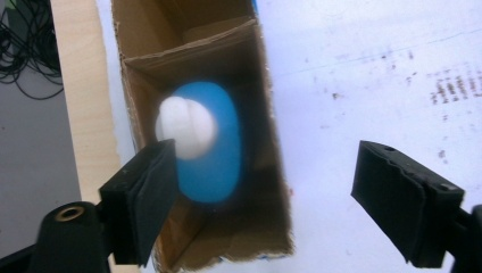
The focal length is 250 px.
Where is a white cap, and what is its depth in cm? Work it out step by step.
Location: (187, 124)
Edge pixels: (161, 103), (209, 149)
Size in pixels = √((209 − 161)² + (149 − 103)²) = 66 px
Actual size ≈ 3.5 cm
Distance from the camera = focal length × actual size ÷ size in pixels = 250 × 3.5 ÷ 66 = 13.3 cm
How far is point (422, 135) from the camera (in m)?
0.30
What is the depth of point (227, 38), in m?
0.17
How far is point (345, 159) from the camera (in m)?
0.31
